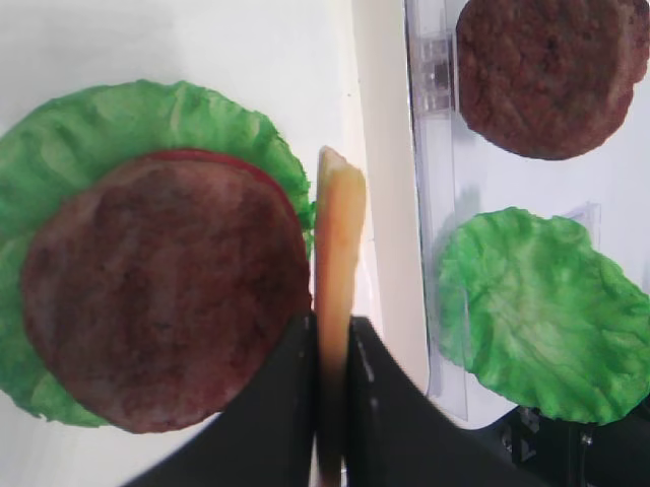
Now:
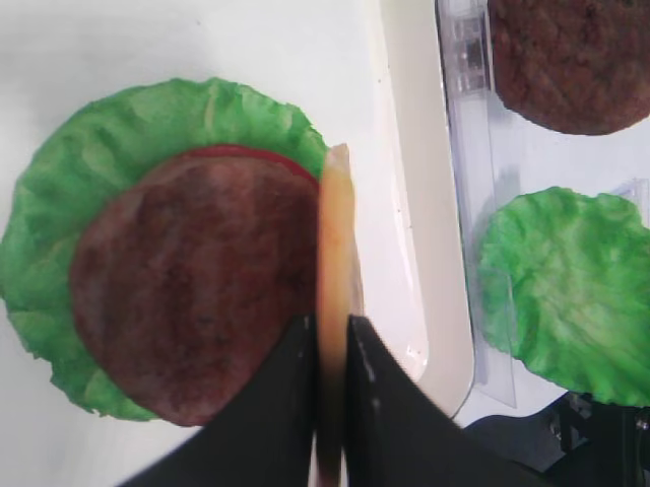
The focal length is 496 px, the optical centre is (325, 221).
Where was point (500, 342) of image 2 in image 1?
[455, 356]
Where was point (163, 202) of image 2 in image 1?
[122, 204]
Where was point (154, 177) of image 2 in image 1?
[115, 178]
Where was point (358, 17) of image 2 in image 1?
[330, 31]
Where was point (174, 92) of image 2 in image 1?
[139, 94]
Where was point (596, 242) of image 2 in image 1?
[549, 263]
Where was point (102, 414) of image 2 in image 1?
[49, 419]
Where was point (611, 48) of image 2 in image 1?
[570, 78]
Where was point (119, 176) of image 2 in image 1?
[78, 175]
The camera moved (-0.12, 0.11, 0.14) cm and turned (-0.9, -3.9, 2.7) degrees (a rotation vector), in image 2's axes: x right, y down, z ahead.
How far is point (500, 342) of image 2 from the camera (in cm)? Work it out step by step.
Match in image 1: (455, 356)
Lens distortion: small
Corrected for the turn = (455, 356) rotated by (0.9, 3.9, -2.7) degrees = (497, 343)
Disparity in x = 497 - 500 = -3 px, too small to triangulate
Estimated depth: about 27.2 cm
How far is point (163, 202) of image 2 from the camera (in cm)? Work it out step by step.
Match in image 1: (122, 204)
Lens distortion: small
Corrected for the turn = (122, 204) rotated by (0.9, 3.9, -2.7) degrees = (160, 205)
Disparity in x = 160 - 163 = -3 px, too small to triangulate
Estimated depth: about 14.4 cm
